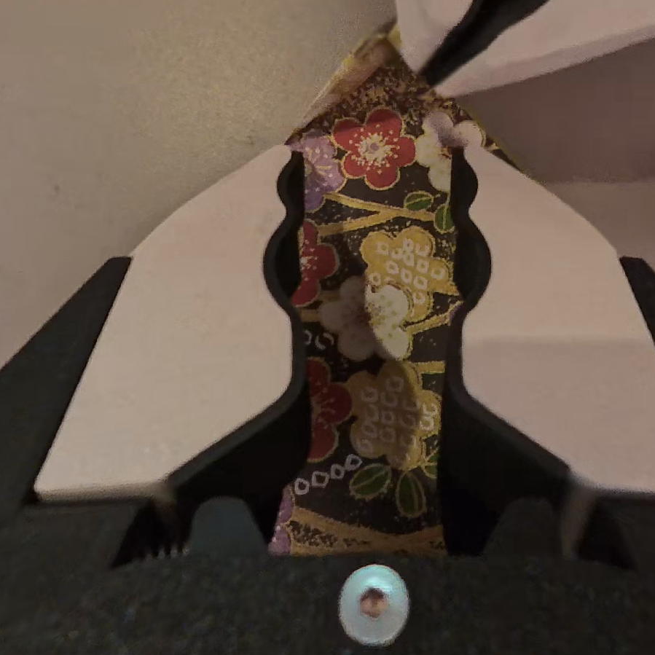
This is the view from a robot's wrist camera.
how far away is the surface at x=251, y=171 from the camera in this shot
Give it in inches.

about 4.4 in

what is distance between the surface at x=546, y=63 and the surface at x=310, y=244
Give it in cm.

about 7.1 cm

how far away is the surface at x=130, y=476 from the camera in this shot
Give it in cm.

about 7.0 cm

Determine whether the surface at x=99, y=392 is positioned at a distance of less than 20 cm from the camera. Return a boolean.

true

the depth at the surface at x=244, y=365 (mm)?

about 79 mm

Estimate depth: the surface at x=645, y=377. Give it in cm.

about 7.3 cm

